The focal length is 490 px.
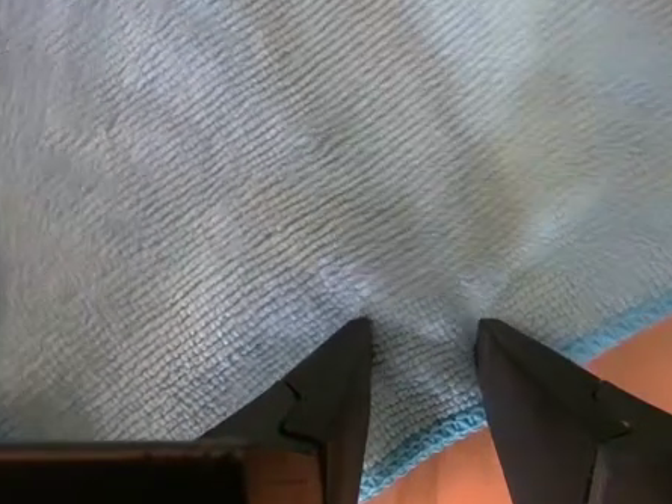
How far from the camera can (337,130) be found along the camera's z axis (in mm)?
109

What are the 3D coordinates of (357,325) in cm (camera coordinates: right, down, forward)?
(0.5, 1.5, 10.0)

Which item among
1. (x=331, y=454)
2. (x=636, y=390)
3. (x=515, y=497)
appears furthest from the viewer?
(x=636, y=390)

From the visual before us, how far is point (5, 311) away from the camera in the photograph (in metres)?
0.116

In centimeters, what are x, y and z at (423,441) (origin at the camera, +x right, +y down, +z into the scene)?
(1.9, 4.1, 10.4)

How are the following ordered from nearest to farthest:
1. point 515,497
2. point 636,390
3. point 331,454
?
1. point 331,454
2. point 515,497
3. point 636,390

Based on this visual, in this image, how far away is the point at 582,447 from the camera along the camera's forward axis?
0.059m

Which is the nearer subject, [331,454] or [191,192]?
[331,454]

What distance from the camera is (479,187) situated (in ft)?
0.342

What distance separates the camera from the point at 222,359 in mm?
108

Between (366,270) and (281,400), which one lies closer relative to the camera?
(281,400)

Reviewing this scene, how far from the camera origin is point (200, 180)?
0.368 ft

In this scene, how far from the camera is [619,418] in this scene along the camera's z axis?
0.059 metres

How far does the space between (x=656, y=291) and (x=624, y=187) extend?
0.079ft

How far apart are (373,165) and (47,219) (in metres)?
0.075

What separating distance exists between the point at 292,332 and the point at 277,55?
0.062m

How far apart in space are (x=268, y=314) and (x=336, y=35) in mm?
64

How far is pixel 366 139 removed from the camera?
10.8 cm

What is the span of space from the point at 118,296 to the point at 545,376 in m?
0.090

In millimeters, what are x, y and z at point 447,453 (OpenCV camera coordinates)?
(25, 45, 106)

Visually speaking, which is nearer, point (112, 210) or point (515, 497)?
point (515, 497)

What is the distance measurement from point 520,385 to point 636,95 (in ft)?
0.241

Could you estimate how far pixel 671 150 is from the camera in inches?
4.02
